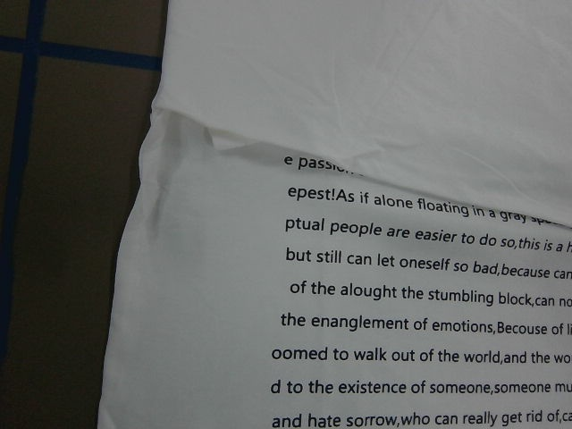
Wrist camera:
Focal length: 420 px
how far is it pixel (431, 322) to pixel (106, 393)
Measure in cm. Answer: 22.3 centimeters
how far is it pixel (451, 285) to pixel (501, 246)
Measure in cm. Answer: 5.3 centimeters
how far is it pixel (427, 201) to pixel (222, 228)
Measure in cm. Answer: 15.3 centimeters
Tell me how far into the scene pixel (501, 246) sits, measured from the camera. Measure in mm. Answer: 321 millimeters
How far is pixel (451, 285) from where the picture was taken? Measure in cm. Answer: 30.8 centimeters
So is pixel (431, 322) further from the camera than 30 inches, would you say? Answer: No
